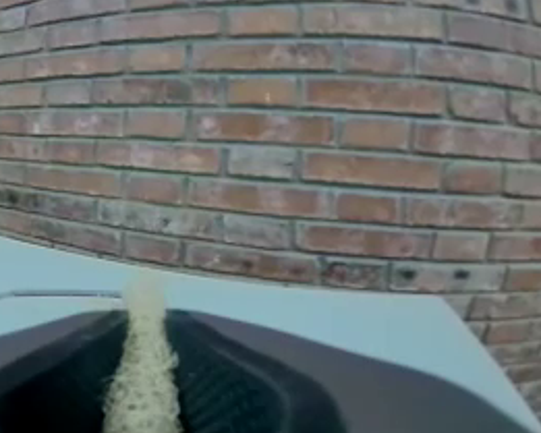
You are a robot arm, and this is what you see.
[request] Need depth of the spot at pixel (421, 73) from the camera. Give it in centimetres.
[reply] 48.5
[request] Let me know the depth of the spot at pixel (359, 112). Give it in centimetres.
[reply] 50.1
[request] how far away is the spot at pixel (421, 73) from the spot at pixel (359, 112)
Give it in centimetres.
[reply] 12.2
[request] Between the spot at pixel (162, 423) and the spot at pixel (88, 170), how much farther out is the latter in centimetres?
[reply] 42.0
